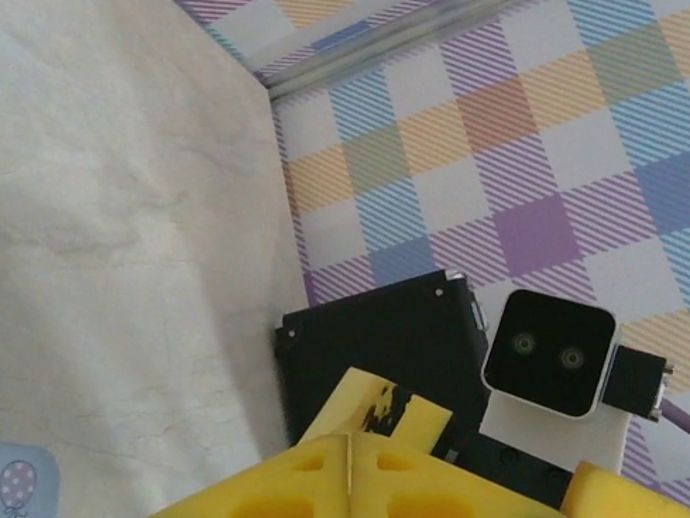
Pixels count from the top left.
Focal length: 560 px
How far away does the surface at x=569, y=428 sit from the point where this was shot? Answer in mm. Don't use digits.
one hundred seventy-three millimetres
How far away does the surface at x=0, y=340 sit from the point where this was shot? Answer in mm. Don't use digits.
three hundred five millimetres
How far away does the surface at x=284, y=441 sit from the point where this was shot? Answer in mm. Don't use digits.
five hundred fifty-seven millimetres
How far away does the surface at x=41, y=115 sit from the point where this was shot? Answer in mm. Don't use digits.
three hundred eighty-four millimetres
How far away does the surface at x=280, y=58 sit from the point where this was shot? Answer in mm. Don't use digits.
eight hundred forty-two millimetres
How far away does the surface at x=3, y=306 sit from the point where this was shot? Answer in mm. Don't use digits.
three hundred thirteen millimetres
